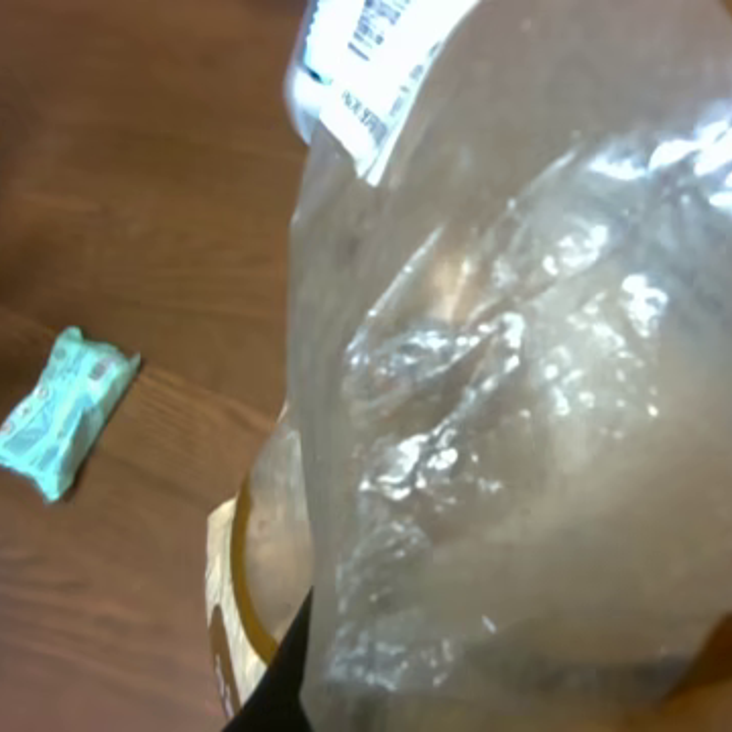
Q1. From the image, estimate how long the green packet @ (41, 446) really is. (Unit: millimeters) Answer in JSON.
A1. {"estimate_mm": 114}

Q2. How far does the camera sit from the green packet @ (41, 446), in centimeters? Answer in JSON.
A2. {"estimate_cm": 49.8}

